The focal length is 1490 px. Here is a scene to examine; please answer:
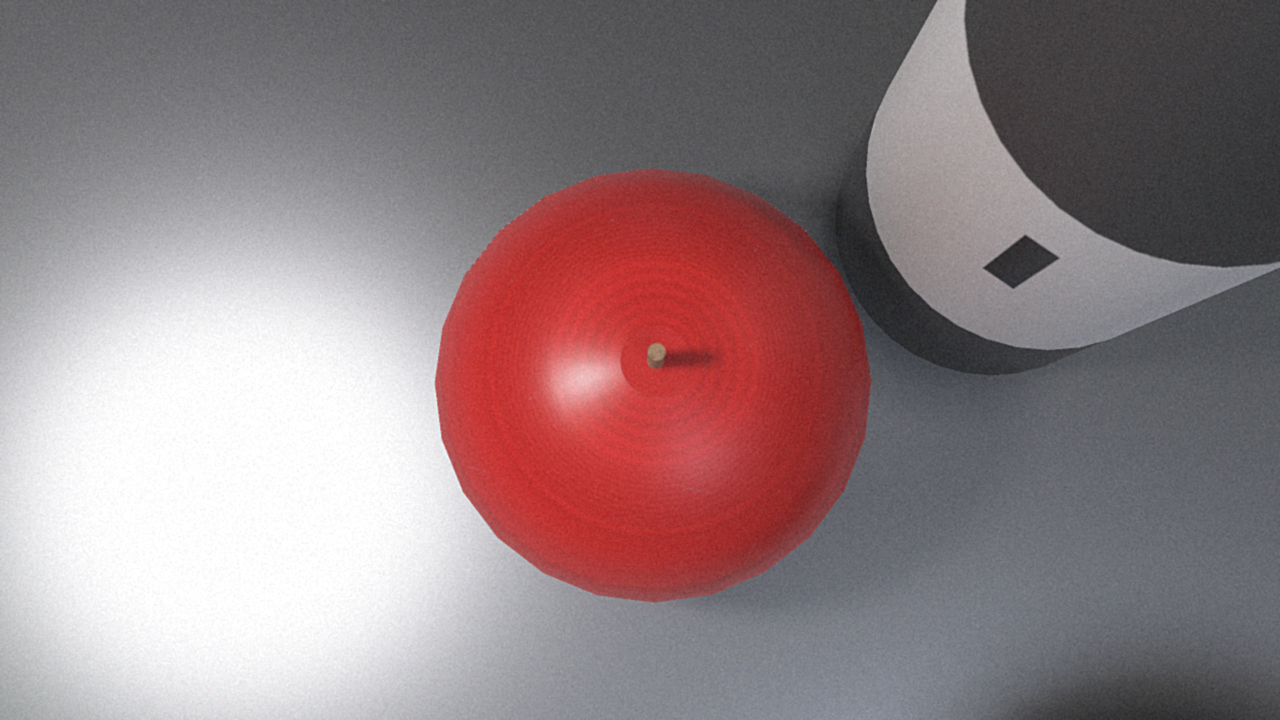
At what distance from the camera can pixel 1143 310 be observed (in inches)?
8.17

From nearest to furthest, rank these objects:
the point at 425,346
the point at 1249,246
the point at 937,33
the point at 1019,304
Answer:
the point at 1249,246, the point at 937,33, the point at 1019,304, the point at 425,346

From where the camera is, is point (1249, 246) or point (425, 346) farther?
point (425, 346)

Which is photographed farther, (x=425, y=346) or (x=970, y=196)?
(x=425, y=346)

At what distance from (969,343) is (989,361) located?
0.013 m

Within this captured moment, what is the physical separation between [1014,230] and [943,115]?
18mm

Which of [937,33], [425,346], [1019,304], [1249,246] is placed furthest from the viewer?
[425,346]

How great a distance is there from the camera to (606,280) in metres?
0.224

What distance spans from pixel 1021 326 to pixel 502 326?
81 millimetres

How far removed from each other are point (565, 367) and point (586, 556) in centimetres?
3.1

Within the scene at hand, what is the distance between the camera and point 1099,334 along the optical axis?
233 mm

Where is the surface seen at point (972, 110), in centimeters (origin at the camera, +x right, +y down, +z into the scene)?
(4.0, -3.0, 18.1)

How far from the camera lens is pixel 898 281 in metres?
0.256

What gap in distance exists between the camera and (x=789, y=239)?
23.6 cm

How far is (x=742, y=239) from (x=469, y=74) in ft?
0.298

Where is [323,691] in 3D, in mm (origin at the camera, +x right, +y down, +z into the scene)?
(-60, 63, 281)

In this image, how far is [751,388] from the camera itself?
22.2 cm

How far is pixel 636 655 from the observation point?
28.2 cm

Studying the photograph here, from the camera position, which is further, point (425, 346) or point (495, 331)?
point (425, 346)

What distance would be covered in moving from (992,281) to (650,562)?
0.067 metres

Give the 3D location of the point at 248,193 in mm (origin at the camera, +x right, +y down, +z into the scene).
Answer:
(-77, -33, 293)

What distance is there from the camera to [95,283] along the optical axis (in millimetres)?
291

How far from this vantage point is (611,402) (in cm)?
22.1
